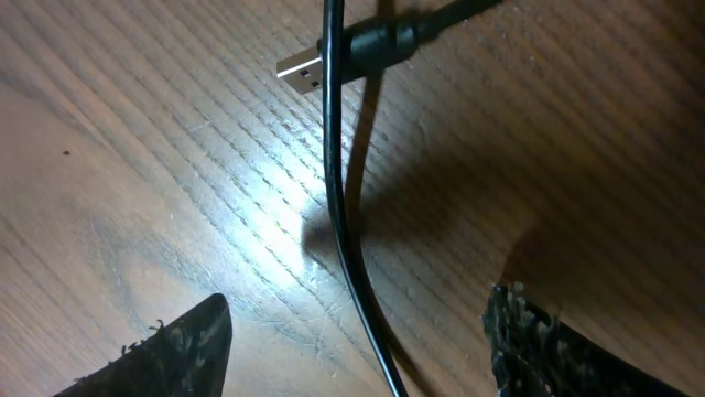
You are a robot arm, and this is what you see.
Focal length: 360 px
Depth reading at point (584, 322)? [mm] Answer in a sentence.
The range from the camera to point (584, 322) is 99 millimeters.
Tell me how far into the scene point (463, 90) sits, measured from the camera. [mm] Answer in a sentence.
Point (463, 90) has a depth from the camera of 91 millimeters.
Along the viewing direction, how far away is point (241, 300)? [mm] Answer in a sentence.
The camera sees point (241, 300) at a depth of 131 millimeters.
How far from the camera would you say point (160, 164) is? [mm] Answer in a sentence.
Seen from the camera, point (160, 164) lies at a depth of 123 millimeters.
Give the depth of point (311, 44) relative to the camera. [mm] Answer in a sentence.
The depth of point (311, 44) is 98 millimeters.
How far from the camera would you say point (343, 184) is? [mm] Answer in a sentence.
Point (343, 184) is at a depth of 107 millimeters.
is the camera less than 50 millimeters away from point (354, 214)
Answer yes or no.
No
Could you work out the distance between point (343, 184) and point (354, 214)? [mm] Answer in a sentence.
The actual distance between point (343, 184) and point (354, 214) is close to 10 millimeters.
